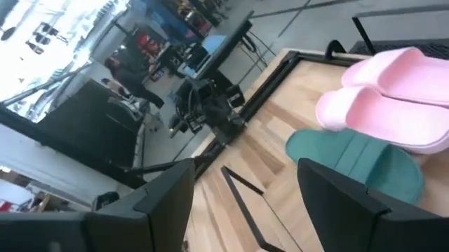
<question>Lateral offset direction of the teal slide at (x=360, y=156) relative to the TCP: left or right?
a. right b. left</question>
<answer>a</answer>
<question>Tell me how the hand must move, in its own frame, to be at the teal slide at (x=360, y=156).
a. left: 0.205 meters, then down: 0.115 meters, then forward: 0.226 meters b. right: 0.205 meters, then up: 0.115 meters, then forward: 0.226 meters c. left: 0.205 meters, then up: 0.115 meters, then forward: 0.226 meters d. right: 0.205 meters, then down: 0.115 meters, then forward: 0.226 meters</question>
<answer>d</answer>
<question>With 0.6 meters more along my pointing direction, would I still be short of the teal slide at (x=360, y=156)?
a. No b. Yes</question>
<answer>a</answer>
